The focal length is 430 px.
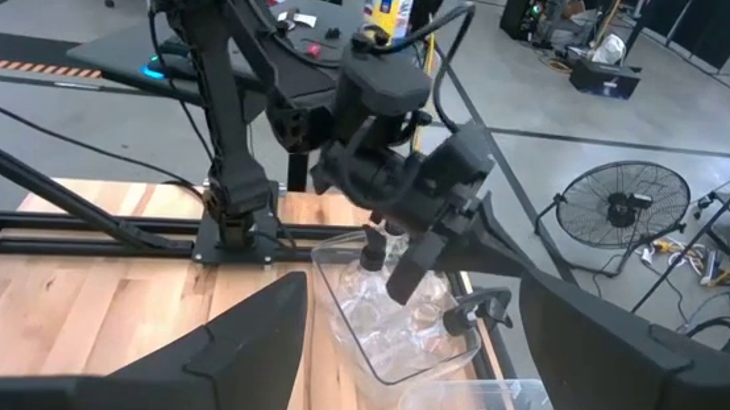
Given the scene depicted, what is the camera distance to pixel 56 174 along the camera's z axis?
2001mm

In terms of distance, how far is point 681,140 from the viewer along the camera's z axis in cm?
344.5

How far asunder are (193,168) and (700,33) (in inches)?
220.92

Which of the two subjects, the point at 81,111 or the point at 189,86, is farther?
the point at 81,111

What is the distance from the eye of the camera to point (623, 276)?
82.36 inches

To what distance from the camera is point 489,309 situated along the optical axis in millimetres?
682

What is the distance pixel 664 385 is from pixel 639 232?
2321mm

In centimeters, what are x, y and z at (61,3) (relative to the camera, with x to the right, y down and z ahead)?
(-240.9, -160.1, 347.4)

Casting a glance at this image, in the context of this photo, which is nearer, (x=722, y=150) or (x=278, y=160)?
(x=278, y=160)

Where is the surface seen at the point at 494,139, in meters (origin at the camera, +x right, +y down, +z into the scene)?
(0.906, -0.458, 2.959)

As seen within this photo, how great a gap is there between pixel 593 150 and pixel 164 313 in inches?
125.68

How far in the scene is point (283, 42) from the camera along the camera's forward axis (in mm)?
432

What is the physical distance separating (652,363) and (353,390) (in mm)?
561

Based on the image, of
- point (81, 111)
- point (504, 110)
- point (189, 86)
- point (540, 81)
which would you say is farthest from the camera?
point (540, 81)

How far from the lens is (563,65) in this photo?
437.5 centimetres

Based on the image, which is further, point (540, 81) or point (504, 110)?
point (540, 81)

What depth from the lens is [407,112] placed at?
0.332 meters

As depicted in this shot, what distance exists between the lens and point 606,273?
6.806ft

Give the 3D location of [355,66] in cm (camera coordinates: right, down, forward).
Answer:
(-0.7, -10.4, 32.5)

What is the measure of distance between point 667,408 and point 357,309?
0.551 meters

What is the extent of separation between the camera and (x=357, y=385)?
1.891 feet

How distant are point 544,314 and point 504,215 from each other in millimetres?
2339

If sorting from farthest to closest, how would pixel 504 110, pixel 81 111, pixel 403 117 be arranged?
1. pixel 504 110
2. pixel 81 111
3. pixel 403 117
